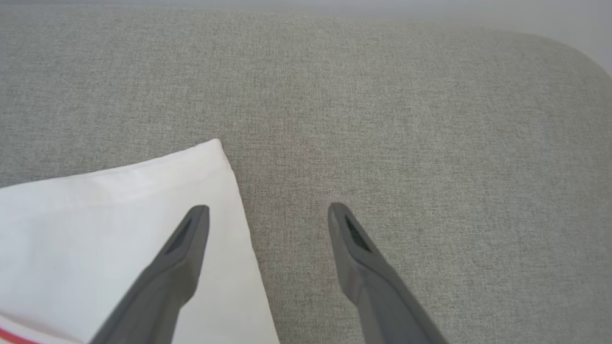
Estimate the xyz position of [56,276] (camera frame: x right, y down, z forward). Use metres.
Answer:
(-0.117, 0.048, 0.123)

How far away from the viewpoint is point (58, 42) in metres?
0.180

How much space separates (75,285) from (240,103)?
0.126 meters

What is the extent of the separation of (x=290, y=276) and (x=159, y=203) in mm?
75

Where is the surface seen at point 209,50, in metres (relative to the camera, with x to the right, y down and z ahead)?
(-0.060, -0.075, 0.189)

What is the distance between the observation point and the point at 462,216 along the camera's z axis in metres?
0.169

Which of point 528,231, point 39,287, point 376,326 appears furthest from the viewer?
point 528,231

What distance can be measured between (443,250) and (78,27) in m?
0.261

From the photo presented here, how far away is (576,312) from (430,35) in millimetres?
193

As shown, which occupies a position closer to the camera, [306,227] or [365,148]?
[306,227]

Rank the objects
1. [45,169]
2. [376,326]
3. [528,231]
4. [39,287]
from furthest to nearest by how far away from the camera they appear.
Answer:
[528,231] → [45,169] → [39,287] → [376,326]

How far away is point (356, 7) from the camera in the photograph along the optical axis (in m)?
0.363

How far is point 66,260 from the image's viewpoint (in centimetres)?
12.6

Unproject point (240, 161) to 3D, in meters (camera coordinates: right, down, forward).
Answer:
(-0.036, -0.006, 0.160)

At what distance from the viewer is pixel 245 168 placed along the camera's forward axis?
0.159 meters

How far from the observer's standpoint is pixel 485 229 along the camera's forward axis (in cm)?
16.8

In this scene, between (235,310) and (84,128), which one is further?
(84,128)

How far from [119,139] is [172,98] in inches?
1.47

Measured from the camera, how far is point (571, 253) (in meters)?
0.173

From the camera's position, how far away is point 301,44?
0.666ft

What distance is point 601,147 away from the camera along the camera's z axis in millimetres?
211

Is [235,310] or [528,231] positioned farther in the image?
[528,231]

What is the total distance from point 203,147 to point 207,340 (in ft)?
0.314
